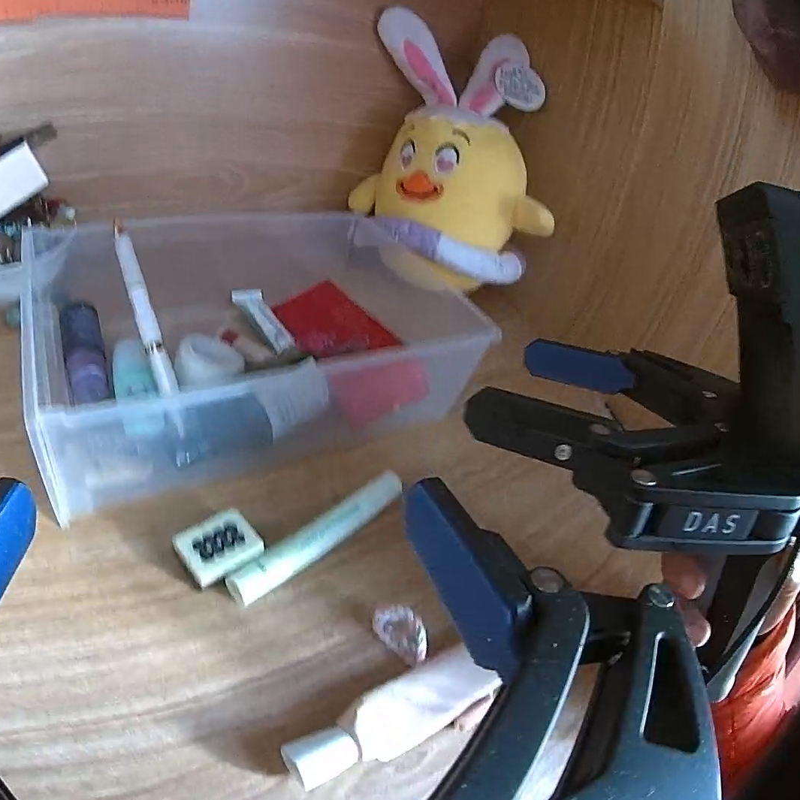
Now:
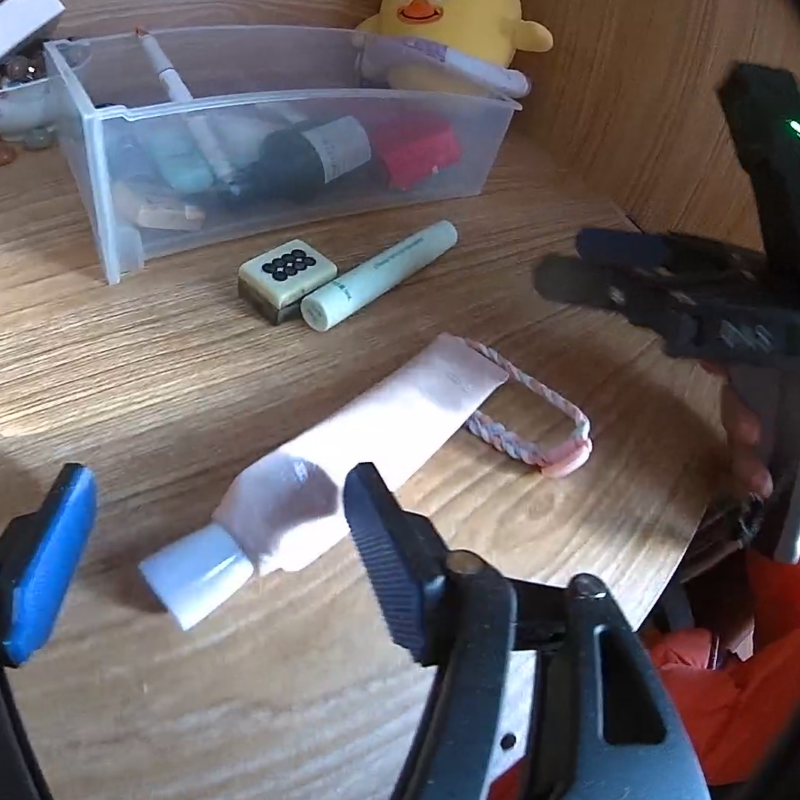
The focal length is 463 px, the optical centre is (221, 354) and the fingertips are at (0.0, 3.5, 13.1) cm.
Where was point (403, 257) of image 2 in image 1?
[335, 528]
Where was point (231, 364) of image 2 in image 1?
[155, 626]
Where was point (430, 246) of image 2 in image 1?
[366, 511]
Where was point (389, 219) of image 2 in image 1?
[339, 463]
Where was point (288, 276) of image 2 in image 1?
[215, 554]
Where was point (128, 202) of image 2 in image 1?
[75, 466]
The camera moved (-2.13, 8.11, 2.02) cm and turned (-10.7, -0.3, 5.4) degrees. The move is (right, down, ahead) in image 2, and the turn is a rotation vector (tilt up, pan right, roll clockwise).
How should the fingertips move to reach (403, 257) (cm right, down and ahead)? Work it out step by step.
Same point in image 1: (335, 528)
Lens distortion: too large to triangulate
Depth by eye ≈ 19.3 cm
Right of the camera ≈ 8.2 cm
Down from the camera ≈ -4.3 cm
Offset = (right, down, depth) - fingertips = (8.2, -4.3, 19.3) - (0.0, 3.5, 13.1) = (8.2, -7.8, 6.2) cm
Would closing now pinch that exact spot? no
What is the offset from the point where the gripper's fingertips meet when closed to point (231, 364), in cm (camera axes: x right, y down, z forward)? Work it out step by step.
Same point in image 1: (155, 626)
Lens distortion: too large to triangulate
Depth by eye ≈ 17.0 cm
Right of the camera = (x - centre x) × depth / focal length = (231 - 221) × 17.0 / 463 = 0.4 cm
Down from the camera = (y - centre y) × depth / focal length = (364 - 354) × 17.0 / 463 = 0.4 cm
Offset = (right, down, depth) - fingertips = (0.4, 0.4, 17.0) - (0.0, 3.5, 13.1) = (0.4, -3.1, 3.9) cm
Would closing now pinch that exact spot? no
